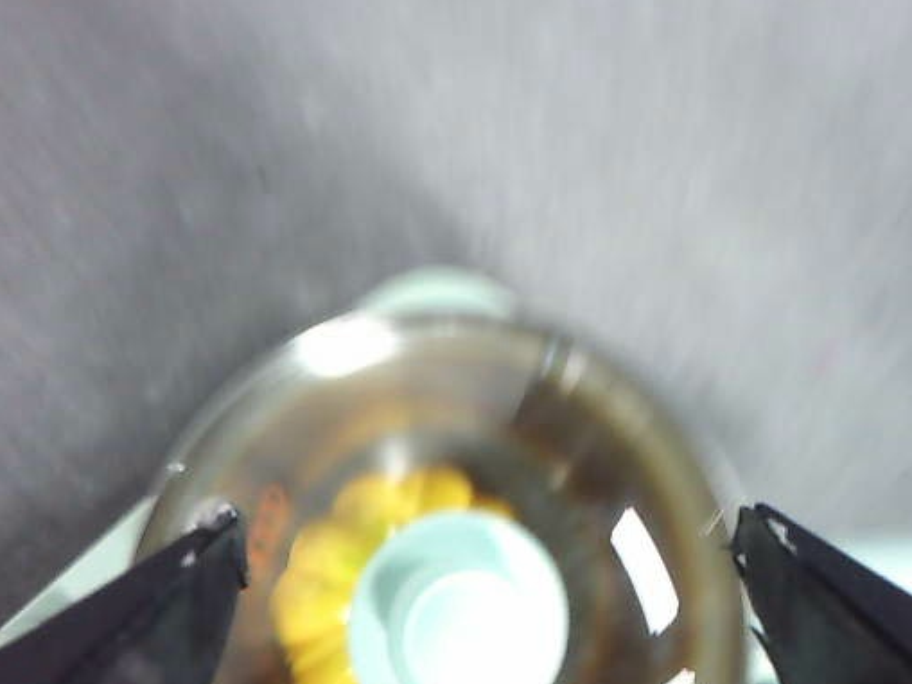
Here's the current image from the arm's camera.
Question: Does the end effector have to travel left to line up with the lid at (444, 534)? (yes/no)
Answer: Yes.

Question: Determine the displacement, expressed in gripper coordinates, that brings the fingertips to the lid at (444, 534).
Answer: Left by 1.3 cm, then down by 3.7 cm, then forward by 5.5 cm.

